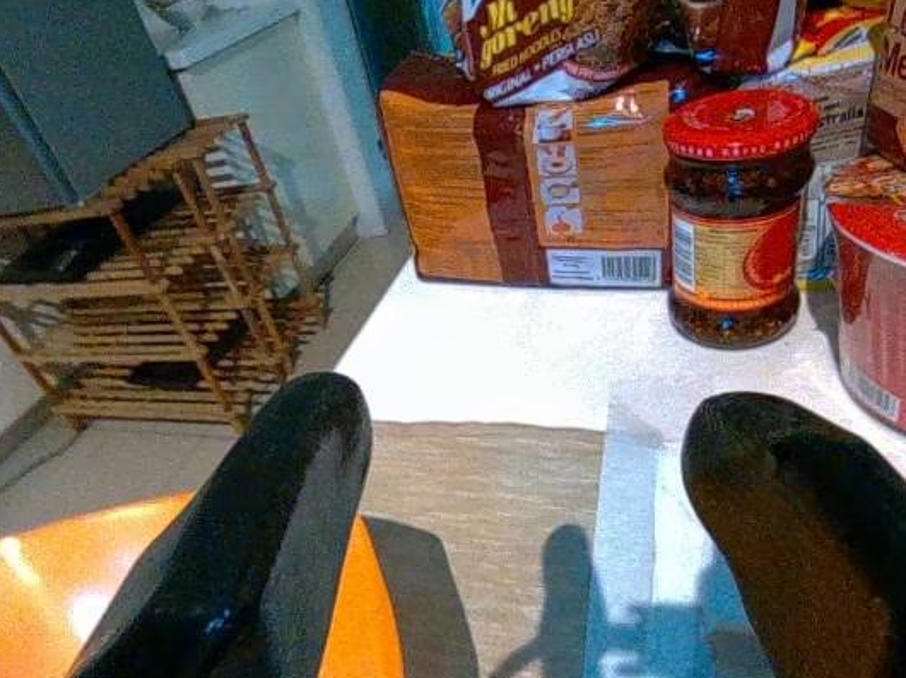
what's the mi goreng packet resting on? an orange and brown package
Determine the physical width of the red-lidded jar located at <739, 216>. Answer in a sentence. The red-lidded jar located at <739, 216> measures 0.052 m across.
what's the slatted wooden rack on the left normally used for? it's used for storing things like shoes on its shelves.
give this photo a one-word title groceries
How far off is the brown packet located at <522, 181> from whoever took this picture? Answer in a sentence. The brown packet located at <522, 181> has a depth from the camera of 0.357 m.
